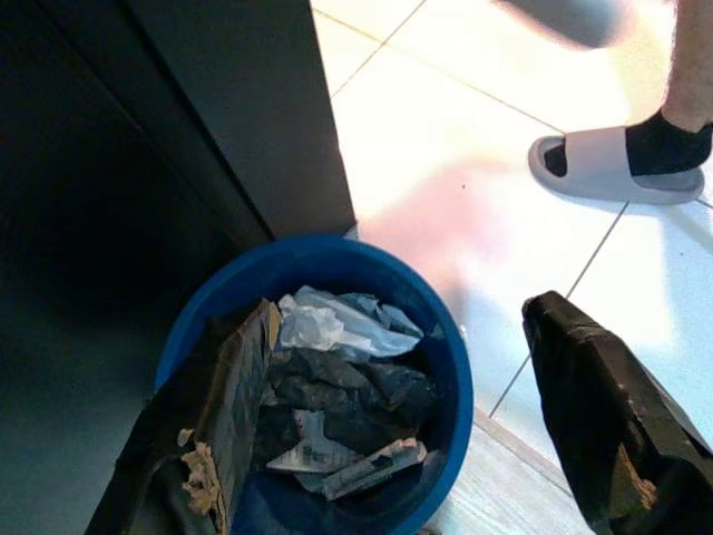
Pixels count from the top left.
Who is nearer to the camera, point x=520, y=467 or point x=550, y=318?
point x=550, y=318
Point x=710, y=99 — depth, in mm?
559
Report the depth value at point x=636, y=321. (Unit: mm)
639
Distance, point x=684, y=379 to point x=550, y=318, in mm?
673
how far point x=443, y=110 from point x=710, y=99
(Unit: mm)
381
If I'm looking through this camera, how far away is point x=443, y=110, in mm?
803
